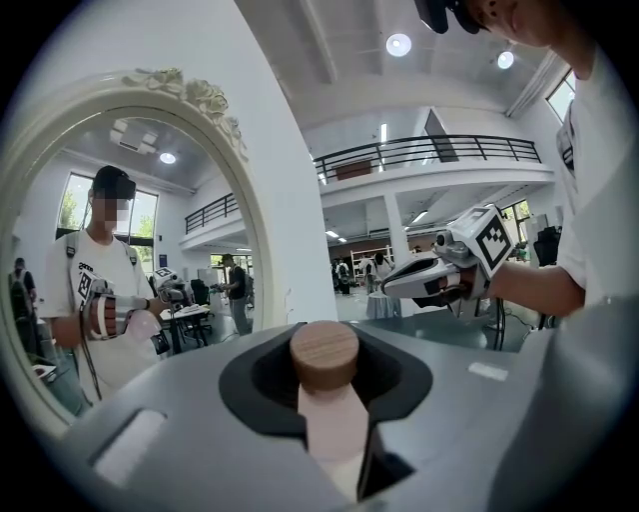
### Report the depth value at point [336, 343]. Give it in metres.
0.08

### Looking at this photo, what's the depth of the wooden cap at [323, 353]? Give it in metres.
0.08

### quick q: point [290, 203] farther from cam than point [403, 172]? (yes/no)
no

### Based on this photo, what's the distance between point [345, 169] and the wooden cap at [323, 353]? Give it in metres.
3.49

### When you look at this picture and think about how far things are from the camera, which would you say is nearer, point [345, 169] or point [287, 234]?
point [287, 234]

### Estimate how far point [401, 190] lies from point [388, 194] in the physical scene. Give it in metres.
0.27

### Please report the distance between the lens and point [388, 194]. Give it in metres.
2.58

